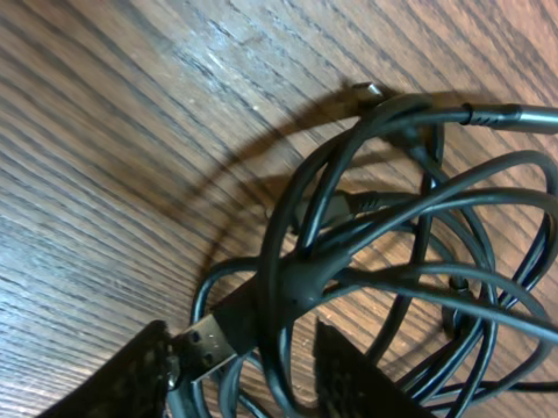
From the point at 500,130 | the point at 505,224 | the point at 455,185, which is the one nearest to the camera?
the point at 455,185

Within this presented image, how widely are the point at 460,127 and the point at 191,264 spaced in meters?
0.11

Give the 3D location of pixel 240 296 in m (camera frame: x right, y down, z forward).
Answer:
(-0.011, 0.025, 0.106)

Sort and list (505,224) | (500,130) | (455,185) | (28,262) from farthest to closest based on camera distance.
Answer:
(505,224) → (500,130) → (455,185) → (28,262)

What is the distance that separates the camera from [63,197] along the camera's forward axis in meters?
0.10

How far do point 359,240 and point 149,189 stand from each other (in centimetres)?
6.5

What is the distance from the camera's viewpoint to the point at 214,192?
0.12 meters

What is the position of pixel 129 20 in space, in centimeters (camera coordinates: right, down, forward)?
(-3.8, -4.8, 9.2)

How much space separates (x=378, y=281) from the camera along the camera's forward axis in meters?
0.13

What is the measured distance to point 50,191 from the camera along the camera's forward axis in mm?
100

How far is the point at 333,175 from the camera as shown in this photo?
0.11 meters

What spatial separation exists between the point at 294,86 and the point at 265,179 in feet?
0.10

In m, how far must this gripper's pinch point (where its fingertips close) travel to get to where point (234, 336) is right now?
0.01

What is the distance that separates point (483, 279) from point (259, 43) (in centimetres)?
12.1

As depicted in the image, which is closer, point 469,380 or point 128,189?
point 128,189

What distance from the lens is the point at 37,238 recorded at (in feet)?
0.34

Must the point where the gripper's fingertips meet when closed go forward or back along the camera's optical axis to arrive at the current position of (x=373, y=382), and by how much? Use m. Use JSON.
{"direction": "back", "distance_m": 0.029}

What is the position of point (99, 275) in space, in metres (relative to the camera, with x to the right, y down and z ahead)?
(-0.057, 0.021, 0.116)

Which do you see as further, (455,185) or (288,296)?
(455,185)

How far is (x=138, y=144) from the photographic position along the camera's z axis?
4.14 inches

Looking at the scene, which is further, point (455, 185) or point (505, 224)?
point (505, 224)

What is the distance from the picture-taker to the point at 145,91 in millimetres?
100

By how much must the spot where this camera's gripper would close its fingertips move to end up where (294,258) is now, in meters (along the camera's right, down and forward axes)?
(0.013, -0.020, 0.014)

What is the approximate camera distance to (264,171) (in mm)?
125

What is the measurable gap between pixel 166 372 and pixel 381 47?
0.11 m

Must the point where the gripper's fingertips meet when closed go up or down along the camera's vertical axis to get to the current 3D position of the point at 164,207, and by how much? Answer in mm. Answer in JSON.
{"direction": "up", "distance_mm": 34}
